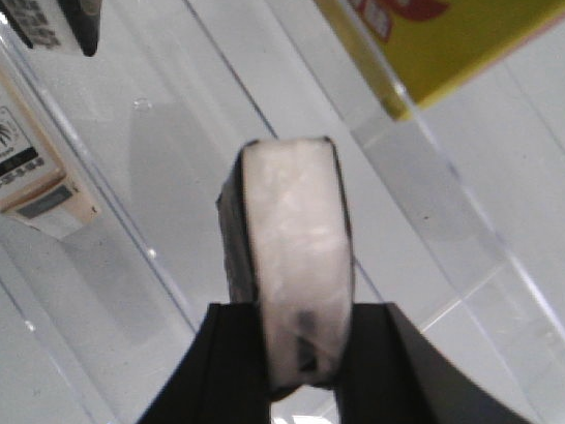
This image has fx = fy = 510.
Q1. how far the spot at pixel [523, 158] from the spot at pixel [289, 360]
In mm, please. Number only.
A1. 269

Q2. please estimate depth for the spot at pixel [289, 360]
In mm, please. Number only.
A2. 95

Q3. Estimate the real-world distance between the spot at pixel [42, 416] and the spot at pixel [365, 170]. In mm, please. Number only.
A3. 198

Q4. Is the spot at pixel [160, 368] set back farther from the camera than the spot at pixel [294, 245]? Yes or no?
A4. Yes.

